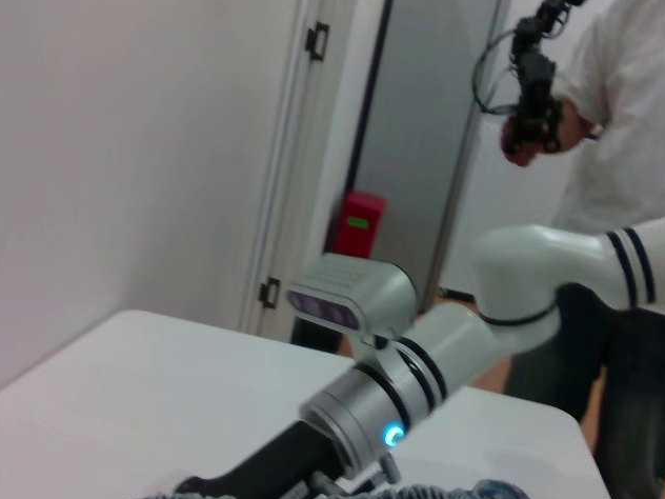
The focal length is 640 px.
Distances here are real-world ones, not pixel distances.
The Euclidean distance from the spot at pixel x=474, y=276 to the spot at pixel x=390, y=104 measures 104.6 in.
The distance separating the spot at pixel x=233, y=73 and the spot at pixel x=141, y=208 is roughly 13.0 in.
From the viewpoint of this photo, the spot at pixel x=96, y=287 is 28.9 in away.
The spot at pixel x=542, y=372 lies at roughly 48.9 in from the camera.
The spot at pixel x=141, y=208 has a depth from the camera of 31.5 in.
